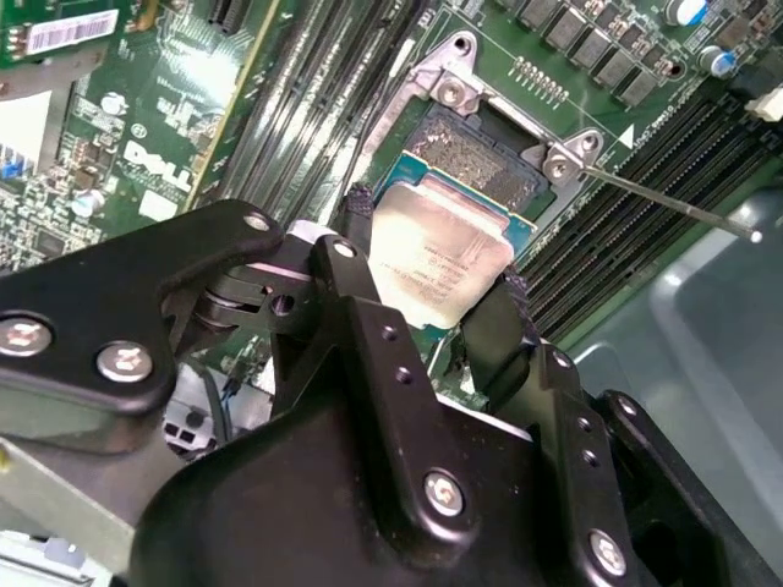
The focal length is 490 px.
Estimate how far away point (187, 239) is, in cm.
8.8
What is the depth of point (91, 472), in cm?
5.8
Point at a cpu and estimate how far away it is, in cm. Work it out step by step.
Pixel: (430, 272)
Opposite edges: (375, 207), (489, 287)
Span in pixels = sqrt((489 - 375)^2 + (287 - 207)^2) = 139 px
True span ≈ 4.3 cm
Distance = focal length * true span / span in pixels = 490 * 4.3 / 139 = 15.2 cm
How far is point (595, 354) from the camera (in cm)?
21.1
